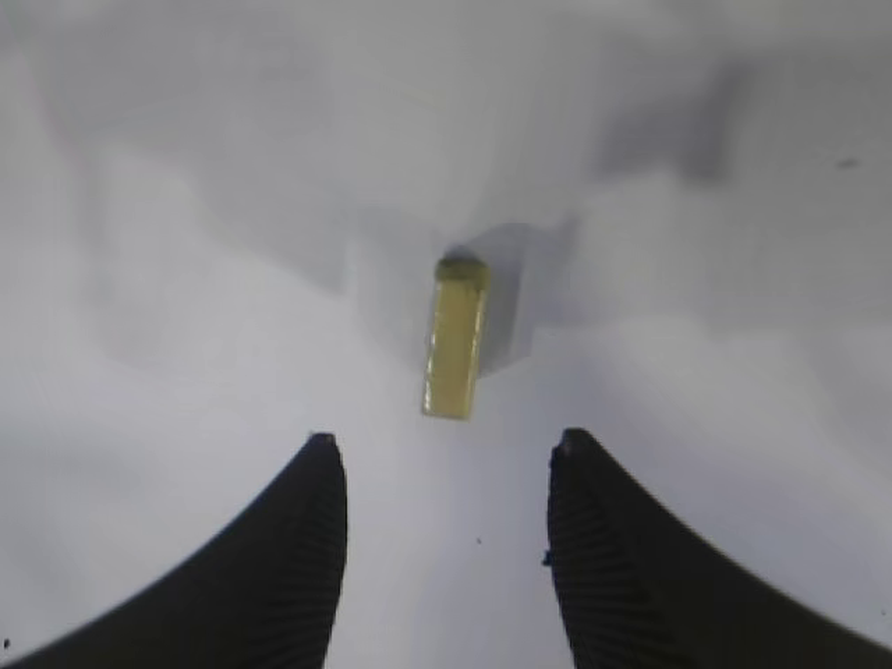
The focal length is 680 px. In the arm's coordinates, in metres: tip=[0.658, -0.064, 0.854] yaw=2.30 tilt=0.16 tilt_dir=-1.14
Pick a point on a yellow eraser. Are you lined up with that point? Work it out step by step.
Yellow eraser: at (463, 279)
Spot straight below the gripper: (460, 372)
Error right in the picture ~ 0.000 m
Error up in the picture ~ 0.021 m
Picture right, in the arm's axes = (cos(yaw), sin(yaw)) = (cos(2.30), sin(2.30)) = (-0.666, 0.746)
Picture up, in the arm's axes = (-sin(yaw), cos(yaw)) = (-0.746, -0.666)
Move = error right * picture right + error up * picture up = 0.000 * (-0.666, 0.746) + 0.021 * (-0.746, -0.666) = (-0.016, -0.014) m
Target = tip + move = (0.658, -0.064) + (-0.016, -0.014) = (0.642, -0.078) m
Length of the move = sqrt((-0.016)**2 + (-0.014)**2) = 0.021 m
Lined up (within 0.02 m)? 0.021 >= 0.02, so no
